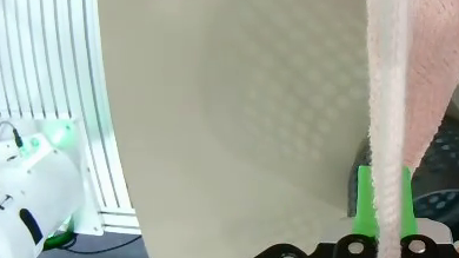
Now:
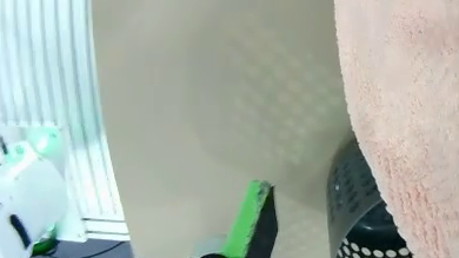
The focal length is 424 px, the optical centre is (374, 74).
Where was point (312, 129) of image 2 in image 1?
[333, 122]
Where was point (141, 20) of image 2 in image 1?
[150, 8]
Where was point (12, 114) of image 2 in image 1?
[27, 107]
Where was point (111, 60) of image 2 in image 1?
[119, 51]
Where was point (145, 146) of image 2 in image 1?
[157, 140]
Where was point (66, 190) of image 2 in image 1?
[83, 183]
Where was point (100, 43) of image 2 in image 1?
[108, 32]
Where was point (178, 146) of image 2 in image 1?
[191, 140]
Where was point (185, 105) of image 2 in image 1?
[197, 97]
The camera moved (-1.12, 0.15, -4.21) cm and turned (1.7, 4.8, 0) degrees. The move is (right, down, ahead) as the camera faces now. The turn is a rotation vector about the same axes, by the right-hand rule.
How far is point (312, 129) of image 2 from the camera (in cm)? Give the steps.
Same point in image 1: (333, 122)
Lens distortion: small
Corrected for the turn = (333, 122) rotated by (-1.7, -4.8, 0) degrees = (297, 135)
Shift in x = 297 - 312 = -15 px
Pixels from centre = 297 - 374 = -77 px
Depth = (focal length × move right - pixels from centre × move ahead) / shift = (424 × (-1.12) - (-77) × (-4.21)) / (-15) = (-474.88 - 324.17) / (-15) = -799.05 / (-15) = 53.3 cm
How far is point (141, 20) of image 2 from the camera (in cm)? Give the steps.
Same point in image 1: (150, 8)
Lens distortion: too large to triangulate
Estimated depth ≈ 45.6 cm
